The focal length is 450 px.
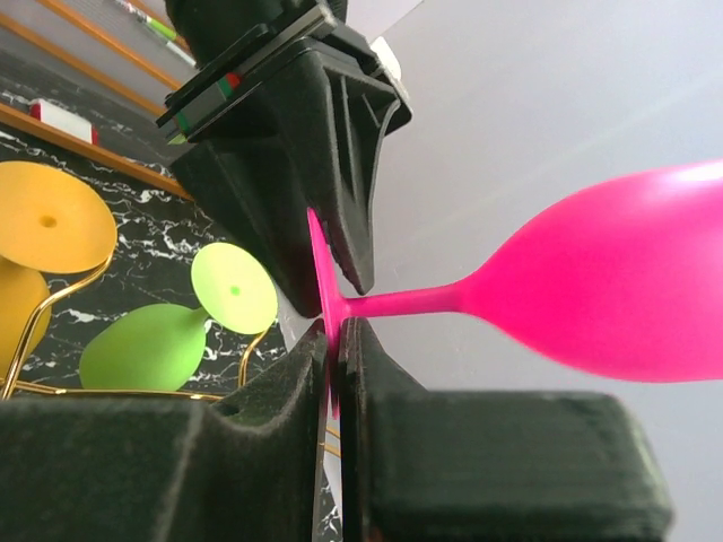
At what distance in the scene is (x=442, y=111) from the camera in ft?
2.478

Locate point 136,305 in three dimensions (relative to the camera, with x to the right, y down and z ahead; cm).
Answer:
(-29.3, 3.9, 57.2)

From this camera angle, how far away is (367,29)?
802mm

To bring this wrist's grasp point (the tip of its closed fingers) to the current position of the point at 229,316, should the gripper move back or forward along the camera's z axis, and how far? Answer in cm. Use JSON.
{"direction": "forward", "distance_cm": 16.0}

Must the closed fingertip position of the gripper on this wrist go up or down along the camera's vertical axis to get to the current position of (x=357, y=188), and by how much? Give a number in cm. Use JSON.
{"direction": "up", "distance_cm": 5.1}

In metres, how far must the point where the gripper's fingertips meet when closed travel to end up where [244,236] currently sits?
0.050

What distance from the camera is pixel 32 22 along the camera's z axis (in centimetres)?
59.8

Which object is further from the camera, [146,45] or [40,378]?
[146,45]

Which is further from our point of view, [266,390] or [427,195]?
[427,195]

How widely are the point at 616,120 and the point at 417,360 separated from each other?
1.519 ft

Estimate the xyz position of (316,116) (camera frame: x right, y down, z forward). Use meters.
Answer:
(-0.015, -0.052, 0.145)

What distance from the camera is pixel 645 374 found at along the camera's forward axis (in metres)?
0.152

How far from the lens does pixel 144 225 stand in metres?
0.648

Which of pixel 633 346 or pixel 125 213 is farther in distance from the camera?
pixel 125 213

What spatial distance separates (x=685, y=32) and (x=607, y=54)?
0.094 metres

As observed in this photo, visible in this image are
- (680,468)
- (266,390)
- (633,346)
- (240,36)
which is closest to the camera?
(680,468)

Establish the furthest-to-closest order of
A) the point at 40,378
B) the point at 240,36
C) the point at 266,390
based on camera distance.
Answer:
the point at 40,378 > the point at 240,36 > the point at 266,390

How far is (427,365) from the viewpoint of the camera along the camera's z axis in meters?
0.712

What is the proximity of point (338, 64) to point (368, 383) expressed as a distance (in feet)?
0.405

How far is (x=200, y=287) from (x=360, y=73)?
0.185 meters

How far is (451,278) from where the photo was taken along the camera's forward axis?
0.712 meters

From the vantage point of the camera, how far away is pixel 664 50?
2.015 feet

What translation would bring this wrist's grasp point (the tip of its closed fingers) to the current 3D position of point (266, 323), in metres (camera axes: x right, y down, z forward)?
(-0.064, 0.019, 0.183)

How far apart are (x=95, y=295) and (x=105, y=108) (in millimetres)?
333

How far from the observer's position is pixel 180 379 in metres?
0.367

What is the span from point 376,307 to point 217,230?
689mm

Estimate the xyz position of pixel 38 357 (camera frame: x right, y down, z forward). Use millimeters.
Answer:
(-329, 84, 447)
